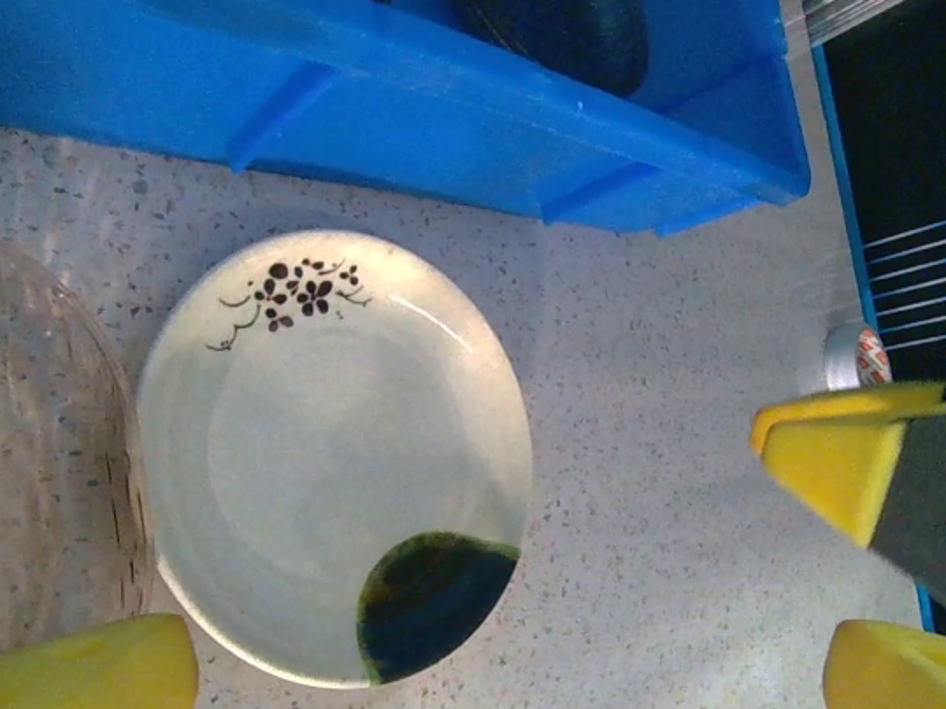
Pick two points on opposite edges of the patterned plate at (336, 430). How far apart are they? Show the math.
Real span ≈ 14.7 cm
Edge pixels: (308, 231), (367, 686)
Apparent span = √((367 − 308)² + (686 − 231)²) = 459 px
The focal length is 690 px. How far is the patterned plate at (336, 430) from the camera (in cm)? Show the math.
Distance from the camera = focal length × real span / apparent span = 690 × 14.7 / 459 = 22.1 cm
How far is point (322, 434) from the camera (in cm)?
23.6
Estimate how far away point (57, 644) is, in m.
0.081
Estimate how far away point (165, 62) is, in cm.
16.0
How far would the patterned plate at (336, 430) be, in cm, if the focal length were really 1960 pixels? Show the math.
Distance from the camera = focal length × real span / apparent span = 1960 × 14.7 / 459 = 62.8 cm
